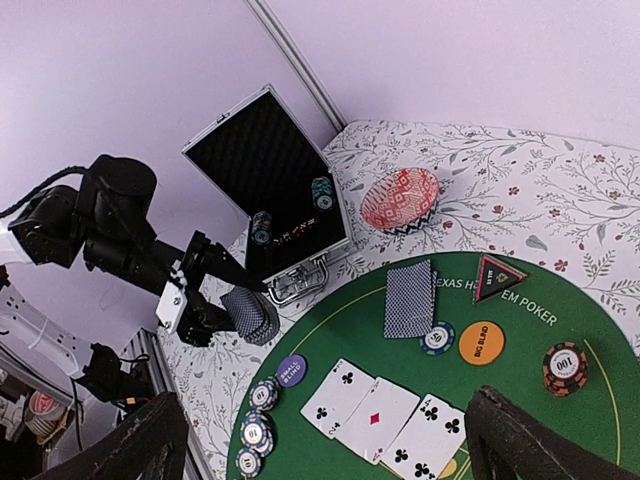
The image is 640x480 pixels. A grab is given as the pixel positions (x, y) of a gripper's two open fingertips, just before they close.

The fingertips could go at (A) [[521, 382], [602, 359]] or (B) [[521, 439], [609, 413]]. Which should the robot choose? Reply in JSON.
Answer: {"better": "A", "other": "misses"}

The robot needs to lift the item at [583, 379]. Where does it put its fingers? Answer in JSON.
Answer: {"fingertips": [[531, 371], [595, 380]]}

